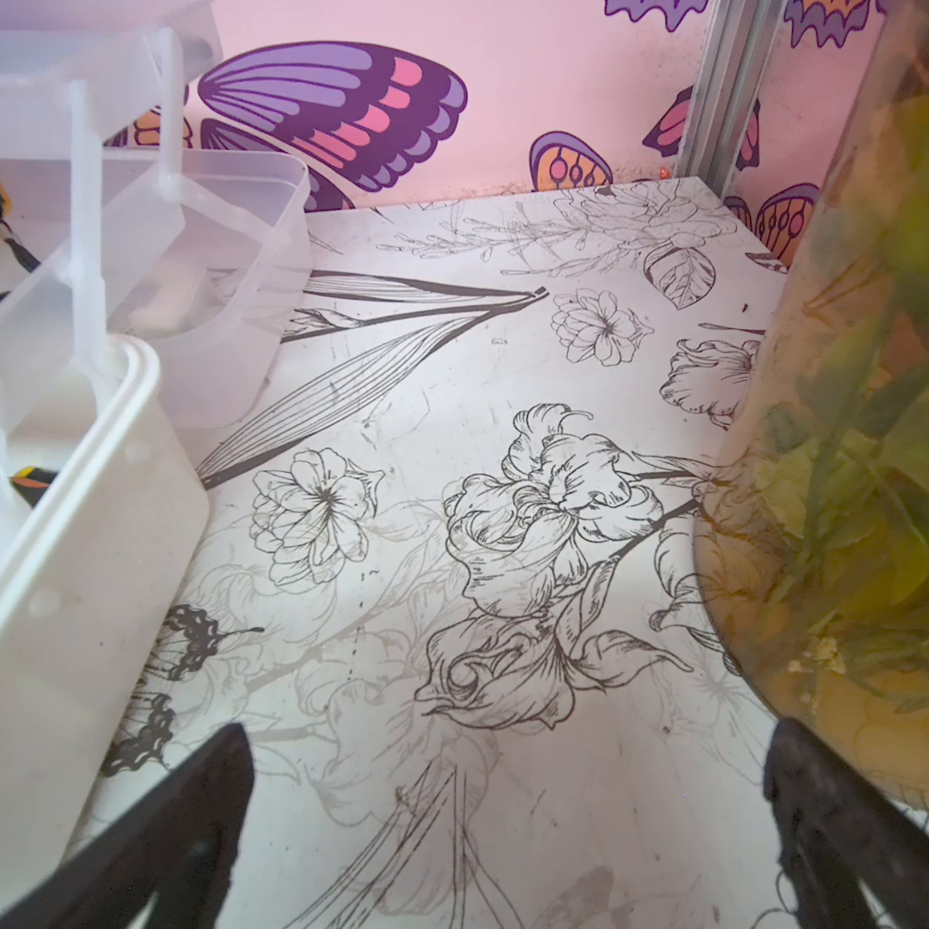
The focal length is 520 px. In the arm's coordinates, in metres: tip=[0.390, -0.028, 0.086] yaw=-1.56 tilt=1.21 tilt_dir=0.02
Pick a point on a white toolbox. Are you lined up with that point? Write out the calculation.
White toolbox: at (45, 628)
Going straight down, the gripper lands at: (509, 836)
Offset right in the picture ≈ -0.116 m
Offset up in the picture ≈ 0.029 m
Picture right, in the arm's axes = (cos(yaw), sin(yaw)) = (cos(-1.56), sin(-1.56)) = (0.011, -1.000)
Picture up, in the arm's axes = (-sin(yaw), cos(yaw)) = (1.000, 0.011)
Move = offset right * picture right + offset up * picture up = -0.116 * (0.011, -1.000) + 0.029 * (1.000, 0.011) = (0.028, 0.116) m
New position = tip + move = (0.390, -0.028) + (0.028, 0.116) = (0.418, 0.088) m
Distance to move = sqrt(0.028^2 + 0.116^2) = 0.119 m
Lined up (within 0.02 m)? 0.119 >= 0.02, so no
